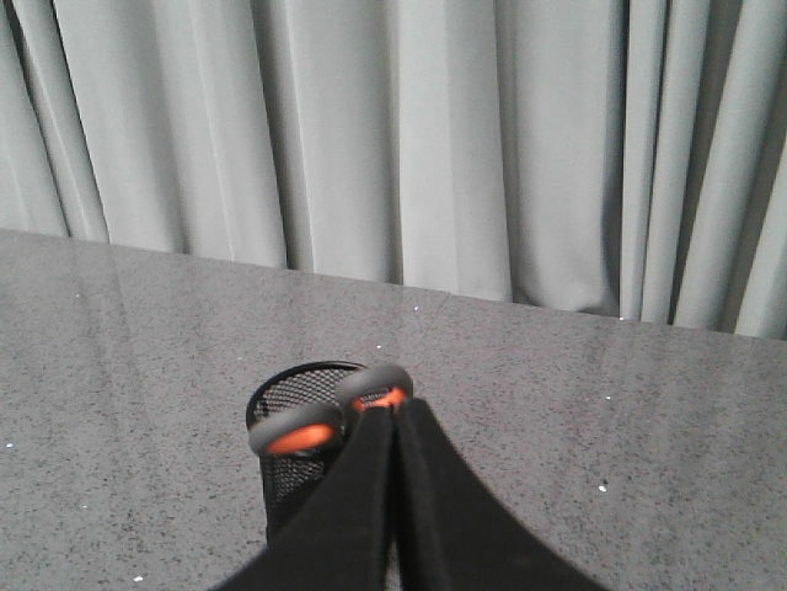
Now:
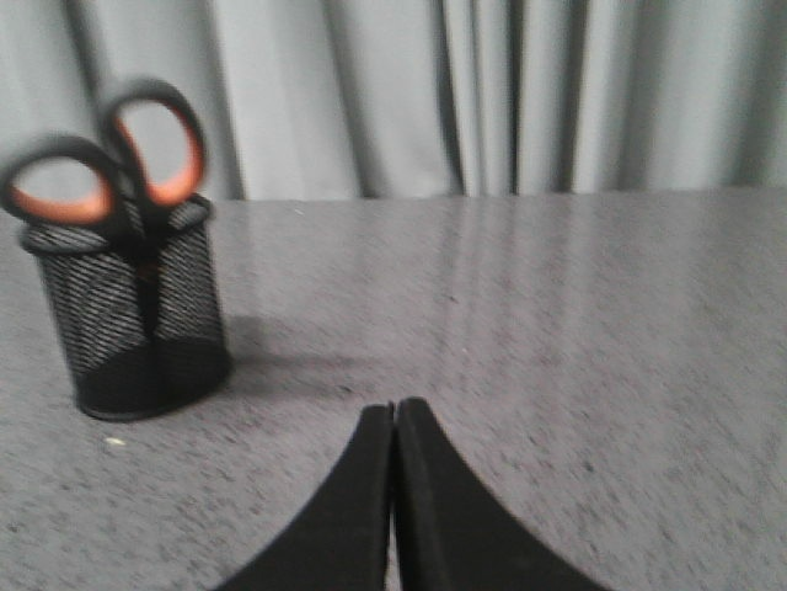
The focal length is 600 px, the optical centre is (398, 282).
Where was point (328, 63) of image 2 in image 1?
[499, 177]
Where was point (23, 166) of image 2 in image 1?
[274, 431]
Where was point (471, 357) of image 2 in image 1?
[619, 572]
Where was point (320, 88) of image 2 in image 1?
[487, 199]
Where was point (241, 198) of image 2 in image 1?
[397, 283]
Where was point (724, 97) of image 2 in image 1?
out of view
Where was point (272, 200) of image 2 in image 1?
[426, 288]
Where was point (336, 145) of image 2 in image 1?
[494, 251]
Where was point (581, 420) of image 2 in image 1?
out of view
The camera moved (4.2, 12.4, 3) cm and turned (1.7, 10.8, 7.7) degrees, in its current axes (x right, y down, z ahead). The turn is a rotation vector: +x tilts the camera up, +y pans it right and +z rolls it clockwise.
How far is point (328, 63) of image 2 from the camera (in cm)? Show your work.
Same point in image 1: (499, 177)
Lens distortion: small
Corrected for the turn = (499, 177) rotated by (-1.7, -10.8, -7.7) degrees = (372, 192)
Disparity in y = 192 − 63 = 129 px
Pixels from centre = 192 − 282 = -90 px
Depth = (focal length × move down − pixels from centre × move ahead) ÷ disparity = (600 × 12.4 − (-90) × 3) ÷ 129 = (7440 − (-270)) ÷ 129 = 7710 ÷ 129 = 59.8 cm
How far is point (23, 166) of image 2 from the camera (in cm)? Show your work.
Same point in image 1: (274, 431)
Lens distortion: small
Corrected for the turn = (274, 431) rotated by (-1.7, -10.8, -7.7) degrees = (173, 483)
Disparity in y = 483 − 166 = 317 px
Pixels from centre = 483 − 282 = 201 px
Depth = (focal length × move down − pixels from centre × move ahead) ÷ disparity = (600 × 12.4 − 201 × 3) ÷ 317 = (7440 − 603) ÷ 317 = 6837 ÷ 317 = 21.6 cm
